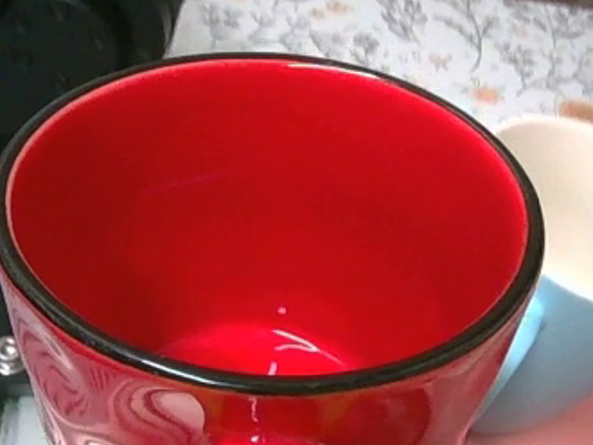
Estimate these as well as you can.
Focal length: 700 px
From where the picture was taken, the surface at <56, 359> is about 9.3 cm away.
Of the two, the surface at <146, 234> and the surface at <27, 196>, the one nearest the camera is the surface at <27, 196>.
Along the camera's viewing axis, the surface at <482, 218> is 13.1 cm out.
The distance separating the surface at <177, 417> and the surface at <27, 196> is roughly 5.0 cm.
